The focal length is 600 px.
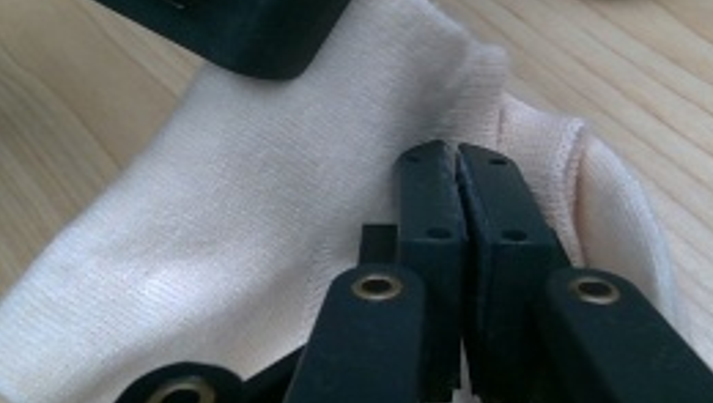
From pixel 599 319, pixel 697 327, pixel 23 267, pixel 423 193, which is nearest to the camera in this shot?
pixel 599 319

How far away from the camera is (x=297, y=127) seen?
81 millimetres

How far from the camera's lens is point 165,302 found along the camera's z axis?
0.086 metres

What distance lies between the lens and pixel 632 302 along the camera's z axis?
65mm

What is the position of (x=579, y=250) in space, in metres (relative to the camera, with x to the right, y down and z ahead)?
(0.038, 0.008, 0.099)

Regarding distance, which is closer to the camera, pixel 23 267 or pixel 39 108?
pixel 23 267

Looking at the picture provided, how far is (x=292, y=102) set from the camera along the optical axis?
7.8cm

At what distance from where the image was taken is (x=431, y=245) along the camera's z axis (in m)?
0.073

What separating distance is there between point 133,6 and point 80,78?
3.54 inches

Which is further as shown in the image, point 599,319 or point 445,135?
point 445,135

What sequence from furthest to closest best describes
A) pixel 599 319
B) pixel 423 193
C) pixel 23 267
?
pixel 23 267
pixel 423 193
pixel 599 319

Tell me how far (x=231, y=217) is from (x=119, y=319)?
0.020 m

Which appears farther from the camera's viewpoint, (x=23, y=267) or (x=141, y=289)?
(x=23, y=267)

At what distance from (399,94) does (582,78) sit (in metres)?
0.068

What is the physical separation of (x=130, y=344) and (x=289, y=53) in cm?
4.6

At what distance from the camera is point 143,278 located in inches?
3.37

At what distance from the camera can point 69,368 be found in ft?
0.276

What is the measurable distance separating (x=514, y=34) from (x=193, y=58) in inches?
3.16

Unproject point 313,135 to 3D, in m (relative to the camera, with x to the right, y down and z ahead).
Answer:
(-0.006, -0.009, 0.083)

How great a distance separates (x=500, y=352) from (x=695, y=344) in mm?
53

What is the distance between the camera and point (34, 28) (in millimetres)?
163

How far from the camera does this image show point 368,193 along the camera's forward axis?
0.308 ft

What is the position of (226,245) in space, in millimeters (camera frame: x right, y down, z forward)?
(-19, 6, 88)
